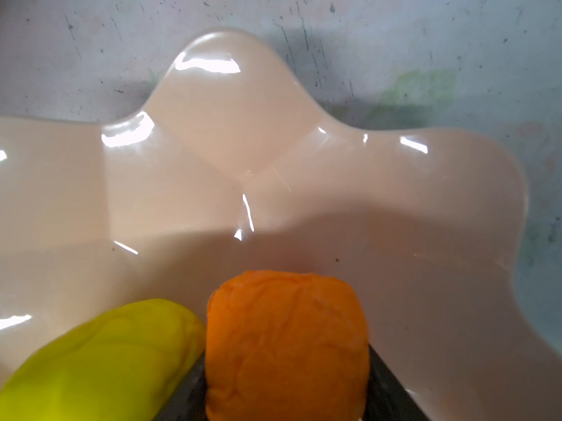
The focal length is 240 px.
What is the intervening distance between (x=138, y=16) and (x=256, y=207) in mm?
139

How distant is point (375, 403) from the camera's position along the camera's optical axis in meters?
0.06

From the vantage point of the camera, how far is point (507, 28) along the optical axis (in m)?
0.13

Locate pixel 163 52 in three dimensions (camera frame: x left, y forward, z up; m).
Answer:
(0.070, 0.143, 0.087)

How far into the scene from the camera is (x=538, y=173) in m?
0.12

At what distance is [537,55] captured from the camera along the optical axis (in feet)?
0.41

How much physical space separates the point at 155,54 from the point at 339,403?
0.597 feet

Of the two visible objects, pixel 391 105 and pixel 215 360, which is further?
pixel 391 105

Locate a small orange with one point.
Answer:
[286, 346]

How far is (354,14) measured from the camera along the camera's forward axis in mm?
134

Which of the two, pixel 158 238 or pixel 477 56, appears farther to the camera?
pixel 477 56

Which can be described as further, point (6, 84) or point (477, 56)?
point (6, 84)

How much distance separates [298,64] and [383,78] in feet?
0.15

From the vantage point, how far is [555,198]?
4.77 inches

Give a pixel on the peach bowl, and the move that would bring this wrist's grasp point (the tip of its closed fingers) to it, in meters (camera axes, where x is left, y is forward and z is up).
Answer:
[234,145], offset (0.023, 0.021, 0.082)

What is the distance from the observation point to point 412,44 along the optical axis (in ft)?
0.43

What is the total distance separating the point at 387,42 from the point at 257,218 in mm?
115

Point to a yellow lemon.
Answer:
[95,365]

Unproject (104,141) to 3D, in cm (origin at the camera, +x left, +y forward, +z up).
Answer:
(10.0, 13.5, 3.7)

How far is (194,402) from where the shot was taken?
0.06 meters
